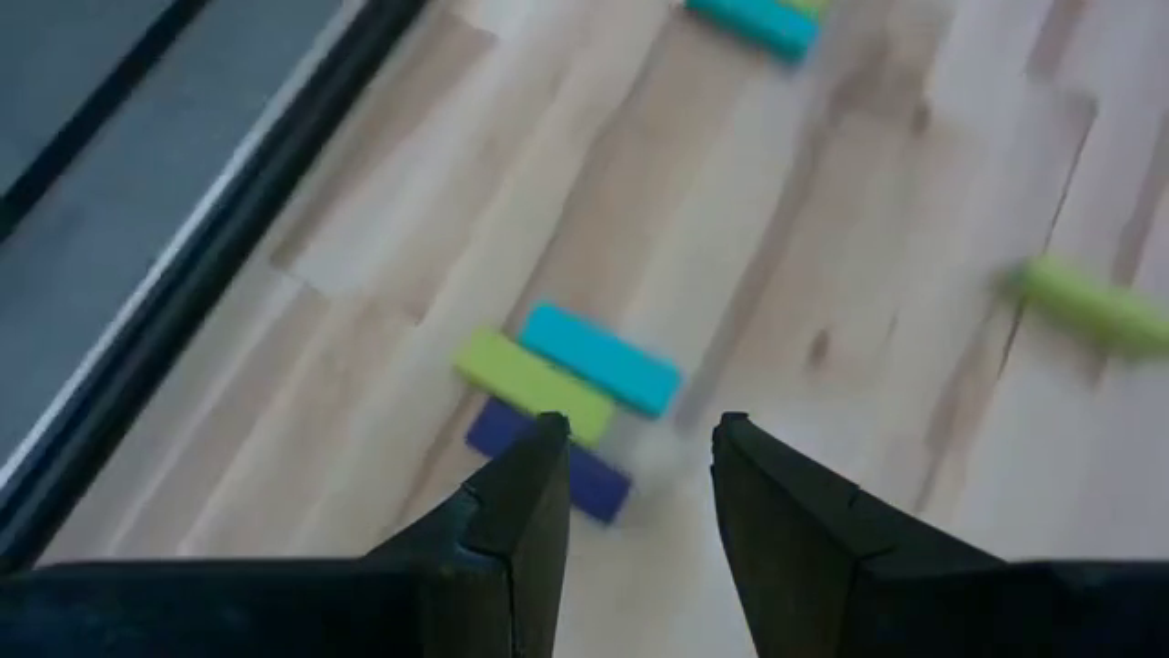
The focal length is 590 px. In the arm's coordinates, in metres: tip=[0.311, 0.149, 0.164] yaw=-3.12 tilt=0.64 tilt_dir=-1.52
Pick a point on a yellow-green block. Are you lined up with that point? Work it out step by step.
Yellow-green block: at (497, 364)
Going straight down, the gripper lands at: (621, 482)
Offset right in the image ≈ -0.057 m
Offset up in the image ≈ 0.053 m
Image right, in the arm's axes = (cos(yaw), sin(yaw)) = (cos(-3.12), sin(-3.12)) = (-1.000, -0.022)
Image up, in the arm's axes = (-sin(yaw), cos(yaw)) = (0.022, -1.000)
Move = offset right * image right + offset up * image up = -0.057 * (-1.000, -0.022) + 0.053 * (0.022, -1.000) = (0.058, -0.052) m
New position = tip + move = (0.311, 0.149) + (0.058, -0.052) = (0.369, 0.097) m
Distance to move = sqrt(0.058^2 + (-0.052)^2) = 0.078 m
Lined up (within 0.02 m)? 0.078 >= 0.02, so no
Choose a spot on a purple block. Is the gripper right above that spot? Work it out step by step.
Purple block: at (598, 483)
Going straight down, the gripper lands at: (621, 482)
Offset right in the image ≈ -0.010 m
Offset up in the image ≈ -0.001 m
Image right, in the arm's axes = (cos(yaw), sin(yaw)) = (cos(-3.12), sin(-3.12)) = (-1.000, -0.022)
Image up, in the arm's axes = (-sin(yaw), cos(yaw)) = (0.022, -1.000)
Move = offset right * image right + offset up * image up = -0.010 * (-1.000, -0.022) + (-0.001) * (0.022, -1.000) = (0.010, 0.001) m
New position = tip + move = (0.311, 0.149) + (0.010, 0.001) = (0.321, 0.150) m
Distance to move = sqrt(0.010^2 + 0.001^2) = 0.010 m
Lined up (within 0.02 m)? 0.010 < 0.02, so yes
